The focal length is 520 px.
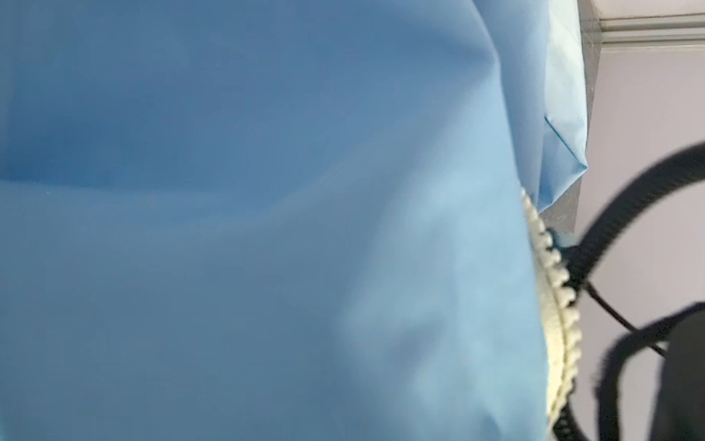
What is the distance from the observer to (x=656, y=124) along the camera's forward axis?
672 mm

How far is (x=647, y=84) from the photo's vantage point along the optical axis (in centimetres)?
68.9

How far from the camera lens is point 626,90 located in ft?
2.322

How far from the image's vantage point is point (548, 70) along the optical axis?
37.0 cm

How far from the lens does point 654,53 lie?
0.689 m

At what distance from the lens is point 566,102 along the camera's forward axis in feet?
1.253
